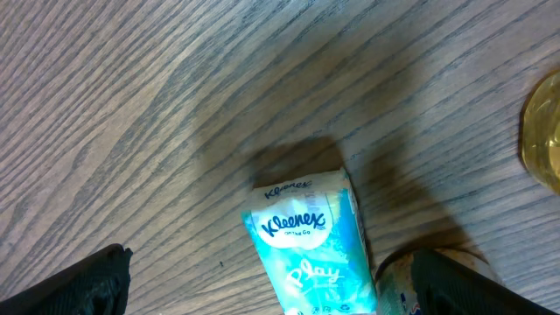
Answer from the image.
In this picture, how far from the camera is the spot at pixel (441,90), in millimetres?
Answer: 124 millimetres.
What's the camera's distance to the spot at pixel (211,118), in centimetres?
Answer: Its depth is about 14.6 centimetres.
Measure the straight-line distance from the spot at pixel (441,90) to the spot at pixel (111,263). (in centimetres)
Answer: Around 14.3 centimetres, point to point.
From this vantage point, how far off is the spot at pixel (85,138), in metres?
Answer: Roughly 0.163 metres.
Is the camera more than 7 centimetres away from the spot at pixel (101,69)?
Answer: Yes.
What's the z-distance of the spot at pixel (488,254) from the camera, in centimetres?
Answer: Approximately 15.1 centimetres.
